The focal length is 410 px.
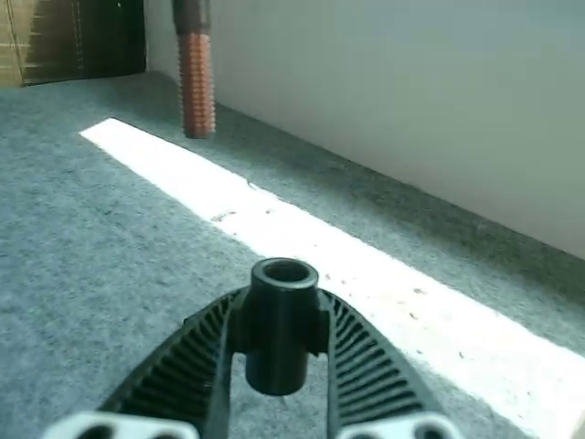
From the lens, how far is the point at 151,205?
0.382 metres

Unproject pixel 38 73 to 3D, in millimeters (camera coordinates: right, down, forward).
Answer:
(-398, -220, 621)

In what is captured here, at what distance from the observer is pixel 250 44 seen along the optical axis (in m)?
0.569

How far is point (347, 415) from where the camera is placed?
7.7 cm

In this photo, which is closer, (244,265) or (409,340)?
(409,340)

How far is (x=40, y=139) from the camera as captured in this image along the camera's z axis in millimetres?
459

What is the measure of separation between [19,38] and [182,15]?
2.091ft

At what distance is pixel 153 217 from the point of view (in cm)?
36.7

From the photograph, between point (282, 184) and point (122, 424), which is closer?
point (122, 424)

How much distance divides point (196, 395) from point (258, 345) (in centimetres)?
2.9

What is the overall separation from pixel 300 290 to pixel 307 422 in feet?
0.517

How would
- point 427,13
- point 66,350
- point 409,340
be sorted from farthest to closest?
point 427,13
point 409,340
point 66,350

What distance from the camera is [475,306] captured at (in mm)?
332

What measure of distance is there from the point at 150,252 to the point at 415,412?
287 mm

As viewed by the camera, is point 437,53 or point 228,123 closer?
point 437,53

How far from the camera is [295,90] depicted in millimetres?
551

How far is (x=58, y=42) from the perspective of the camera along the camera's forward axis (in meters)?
0.618

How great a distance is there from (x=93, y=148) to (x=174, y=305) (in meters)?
0.262

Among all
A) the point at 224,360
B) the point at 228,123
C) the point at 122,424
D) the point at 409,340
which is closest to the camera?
the point at 122,424

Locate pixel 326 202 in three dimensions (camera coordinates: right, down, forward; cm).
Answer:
(2.5, -1.8, 43.6)

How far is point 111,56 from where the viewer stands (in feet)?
2.223

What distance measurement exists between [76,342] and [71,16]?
563 millimetres

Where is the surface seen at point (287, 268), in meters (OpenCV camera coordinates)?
(-0.004, 0.013, 0.112)
